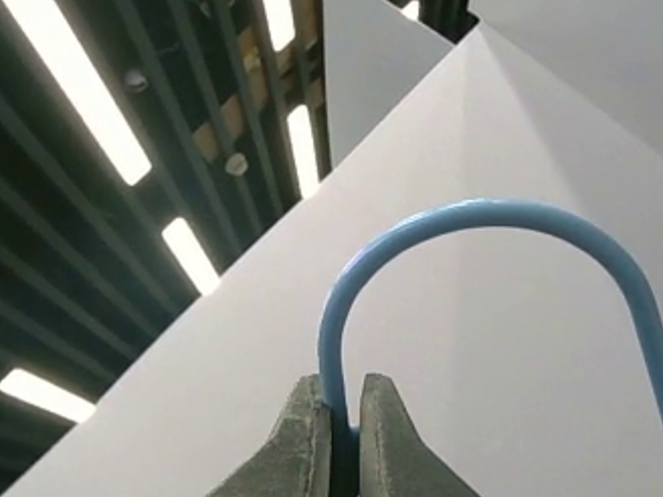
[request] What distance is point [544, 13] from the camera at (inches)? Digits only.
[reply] 37.9
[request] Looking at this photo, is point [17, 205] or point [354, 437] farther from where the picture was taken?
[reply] point [17, 205]
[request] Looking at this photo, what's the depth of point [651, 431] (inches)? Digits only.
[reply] 34.3
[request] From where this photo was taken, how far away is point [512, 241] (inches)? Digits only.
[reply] 37.9
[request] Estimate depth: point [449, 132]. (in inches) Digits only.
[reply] 40.2
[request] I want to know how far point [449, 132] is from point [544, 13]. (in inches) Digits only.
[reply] 7.2
